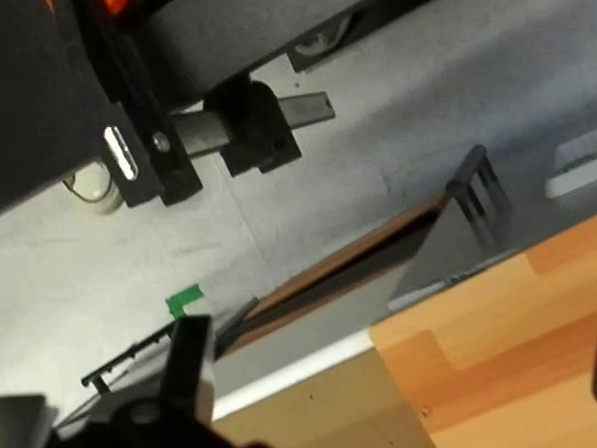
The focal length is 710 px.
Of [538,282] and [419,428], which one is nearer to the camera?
[538,282]

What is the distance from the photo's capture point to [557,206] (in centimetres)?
45.3

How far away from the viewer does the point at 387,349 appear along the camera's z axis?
44.4cm

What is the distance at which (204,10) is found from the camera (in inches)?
10.40

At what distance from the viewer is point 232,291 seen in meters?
1.18

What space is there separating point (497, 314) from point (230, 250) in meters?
0.79

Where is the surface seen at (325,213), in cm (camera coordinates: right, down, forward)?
(4.1, -1.5, 109.6)

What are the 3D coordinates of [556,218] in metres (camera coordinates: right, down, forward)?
(0.154, -0.003, 0.427)

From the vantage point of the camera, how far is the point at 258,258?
45.36 inches

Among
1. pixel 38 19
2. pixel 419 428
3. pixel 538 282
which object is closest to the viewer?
pixel 38 19

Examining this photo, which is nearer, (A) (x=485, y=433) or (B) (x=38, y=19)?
(B) (x=38, y=19)

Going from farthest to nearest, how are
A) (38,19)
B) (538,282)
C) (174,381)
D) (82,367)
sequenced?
1. (82,367)
2. (538,282)
3. (38,19)
4. (174,381)

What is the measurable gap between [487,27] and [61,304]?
2.833ft

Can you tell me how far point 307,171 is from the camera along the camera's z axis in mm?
1089

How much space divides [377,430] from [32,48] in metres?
0.41

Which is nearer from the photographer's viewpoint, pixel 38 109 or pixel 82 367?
pixel 38 109

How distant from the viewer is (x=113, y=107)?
0.24 metres

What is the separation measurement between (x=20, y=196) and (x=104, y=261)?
95.6 centimetres

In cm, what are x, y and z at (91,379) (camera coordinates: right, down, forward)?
(-33.2, 25.0, 112.4)

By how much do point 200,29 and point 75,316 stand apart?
1115 mm

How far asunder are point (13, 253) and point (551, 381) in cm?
111.1

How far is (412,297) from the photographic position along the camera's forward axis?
17.60 inches

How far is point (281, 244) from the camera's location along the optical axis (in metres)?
1.13
